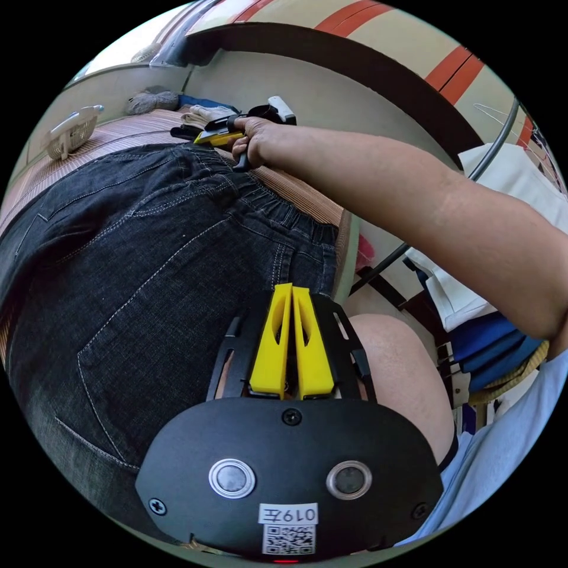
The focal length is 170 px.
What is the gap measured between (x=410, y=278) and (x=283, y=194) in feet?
6.081

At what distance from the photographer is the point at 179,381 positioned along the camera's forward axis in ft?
0.372

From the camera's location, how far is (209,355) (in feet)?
0.452

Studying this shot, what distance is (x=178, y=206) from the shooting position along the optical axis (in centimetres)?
17.7

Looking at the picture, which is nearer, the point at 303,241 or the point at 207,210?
the point at 207,210

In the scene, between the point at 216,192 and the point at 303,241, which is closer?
the point at 216,192

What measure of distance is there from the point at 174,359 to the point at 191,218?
16.8 centimetres

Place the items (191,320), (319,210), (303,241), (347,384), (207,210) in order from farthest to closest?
(319,210)
(303,241)
(207,210)
(191,320)
(347,384)

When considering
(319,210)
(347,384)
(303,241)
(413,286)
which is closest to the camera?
(347,384)

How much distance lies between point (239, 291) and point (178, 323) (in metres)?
0.075

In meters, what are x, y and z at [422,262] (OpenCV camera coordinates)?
(0.560, -0.109, 0.556)

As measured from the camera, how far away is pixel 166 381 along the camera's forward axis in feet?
0.355

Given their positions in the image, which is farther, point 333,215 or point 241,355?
point 333,215

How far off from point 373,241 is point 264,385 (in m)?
1.493

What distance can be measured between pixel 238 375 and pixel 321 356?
0.039 meters

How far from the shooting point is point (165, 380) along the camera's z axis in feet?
0.353

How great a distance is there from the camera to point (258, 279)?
0.204 m

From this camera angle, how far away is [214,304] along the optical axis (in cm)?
16.2

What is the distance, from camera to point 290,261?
0.803ft

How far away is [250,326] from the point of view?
0.287 ft

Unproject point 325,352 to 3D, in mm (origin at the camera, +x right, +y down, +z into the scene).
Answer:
(18, 30, 75)

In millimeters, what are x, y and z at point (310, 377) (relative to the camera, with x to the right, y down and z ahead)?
(10, 38, 66)

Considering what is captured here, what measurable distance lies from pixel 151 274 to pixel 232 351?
5.44 inches
